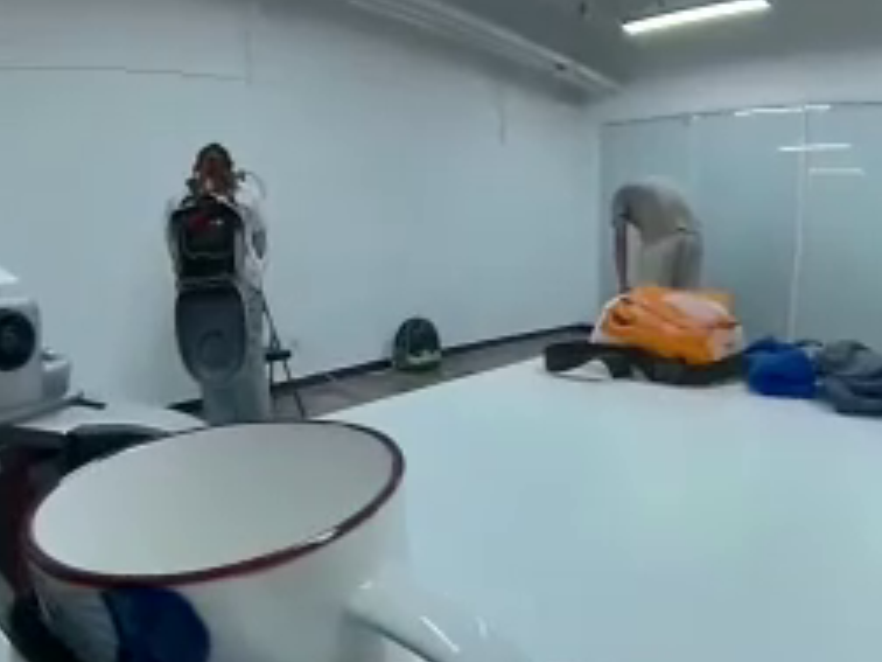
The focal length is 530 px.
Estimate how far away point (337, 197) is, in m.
3.888
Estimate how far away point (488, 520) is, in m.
0.316
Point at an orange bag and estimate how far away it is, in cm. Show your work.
Location: (670, 323)
Edge pixels: (601, 320), (740, 330)
Apparent size = sqrt((740 - 601)^2 + (330 - 320)^2) = 139 px
True size ≈ 16.1 cm
Distance from the camera = focal length * true size / apparent size = 530 * 16.1 / 139 = 61.4 cm
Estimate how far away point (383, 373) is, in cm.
449.0
